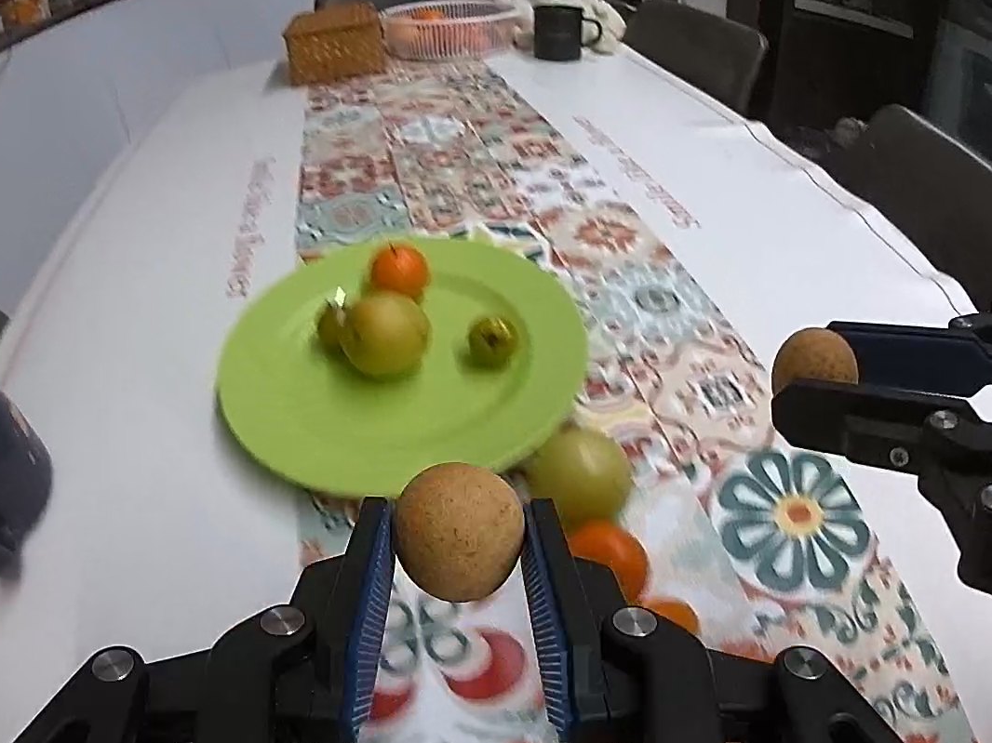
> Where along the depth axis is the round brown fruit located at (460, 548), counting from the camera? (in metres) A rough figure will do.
around 0.11 metres
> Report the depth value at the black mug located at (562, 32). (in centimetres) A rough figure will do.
around 82 centimetres
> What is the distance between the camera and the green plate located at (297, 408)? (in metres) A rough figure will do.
around 0.31 metres
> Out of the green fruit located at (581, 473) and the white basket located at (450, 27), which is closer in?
the green fruit
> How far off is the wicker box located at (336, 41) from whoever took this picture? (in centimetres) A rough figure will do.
around 79 centimetres
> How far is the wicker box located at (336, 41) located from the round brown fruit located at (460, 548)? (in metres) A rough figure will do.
around 0.90 metres
